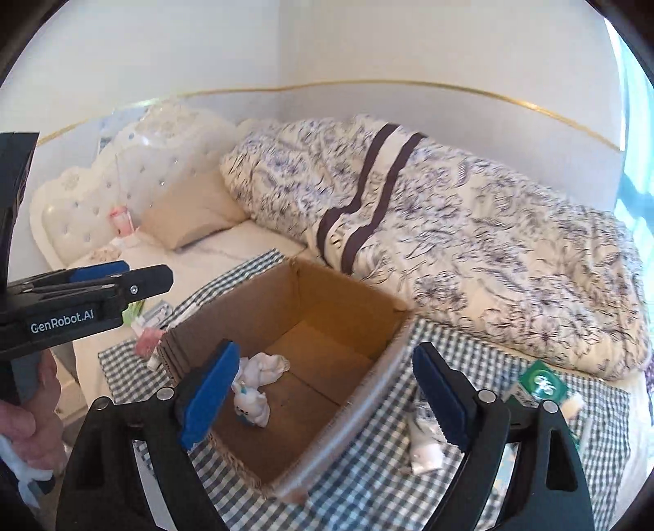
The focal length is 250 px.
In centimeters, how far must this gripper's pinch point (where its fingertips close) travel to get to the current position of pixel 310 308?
32.5

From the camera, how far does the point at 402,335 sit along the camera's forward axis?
0.28 metres

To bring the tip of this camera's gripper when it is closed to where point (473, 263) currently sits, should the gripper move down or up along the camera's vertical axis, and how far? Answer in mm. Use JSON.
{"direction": "up", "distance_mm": 60}

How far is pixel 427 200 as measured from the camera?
2.195 ft

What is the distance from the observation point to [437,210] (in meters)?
0.66

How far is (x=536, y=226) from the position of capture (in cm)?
49.3

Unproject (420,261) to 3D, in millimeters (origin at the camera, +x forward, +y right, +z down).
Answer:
(528, 206, -29)

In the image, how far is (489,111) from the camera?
0.77 meters

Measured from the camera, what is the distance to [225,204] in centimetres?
84.7

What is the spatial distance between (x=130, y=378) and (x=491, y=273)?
2.483 feet

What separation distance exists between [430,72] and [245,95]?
1.07 m

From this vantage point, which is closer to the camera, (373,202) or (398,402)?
(398,402)

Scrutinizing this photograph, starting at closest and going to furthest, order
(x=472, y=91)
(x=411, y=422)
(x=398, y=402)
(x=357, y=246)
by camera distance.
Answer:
(x=411, y=422) → (x=398, y=402) → (x=357, y=246) → (x=472, y=91)

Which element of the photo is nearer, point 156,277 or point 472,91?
point 156,277

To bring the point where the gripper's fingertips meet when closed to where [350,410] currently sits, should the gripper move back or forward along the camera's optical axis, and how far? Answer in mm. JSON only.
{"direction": "forward", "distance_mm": 79}

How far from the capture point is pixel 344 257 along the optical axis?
57.1cm

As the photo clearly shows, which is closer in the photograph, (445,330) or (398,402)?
(398,402)

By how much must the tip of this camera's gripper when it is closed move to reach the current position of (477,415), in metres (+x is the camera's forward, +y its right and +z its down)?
(-0.061, 0.053, 0.014)

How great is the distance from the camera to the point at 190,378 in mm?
84

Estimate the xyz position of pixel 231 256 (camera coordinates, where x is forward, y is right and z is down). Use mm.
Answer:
(694, -274, -52)

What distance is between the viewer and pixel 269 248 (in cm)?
73.0

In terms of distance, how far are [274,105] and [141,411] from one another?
5.970 ft

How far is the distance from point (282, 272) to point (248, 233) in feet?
1.55

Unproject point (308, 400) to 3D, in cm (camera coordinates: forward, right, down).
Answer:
(35.0, -2.7, 19.2)

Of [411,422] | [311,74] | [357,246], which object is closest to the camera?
[411,422]

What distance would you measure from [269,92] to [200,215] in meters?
1.16

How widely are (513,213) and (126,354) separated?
100.4 cm
